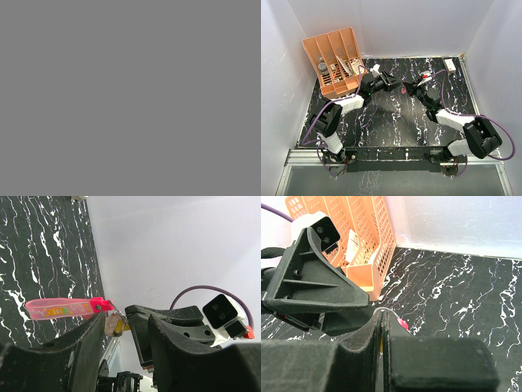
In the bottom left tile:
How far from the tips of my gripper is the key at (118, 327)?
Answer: 2.1 cm
